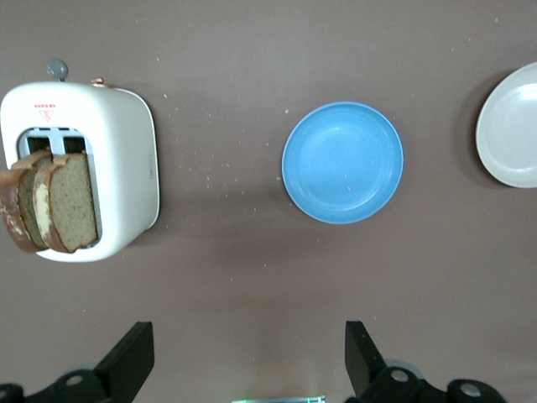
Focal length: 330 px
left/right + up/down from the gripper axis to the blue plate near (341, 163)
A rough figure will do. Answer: 5in right, 4in up
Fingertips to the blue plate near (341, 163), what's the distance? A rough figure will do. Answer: 17in
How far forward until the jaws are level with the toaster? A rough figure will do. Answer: 9in
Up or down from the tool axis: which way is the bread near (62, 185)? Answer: up
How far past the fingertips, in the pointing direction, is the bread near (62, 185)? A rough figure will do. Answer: 7in
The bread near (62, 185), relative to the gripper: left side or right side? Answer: left
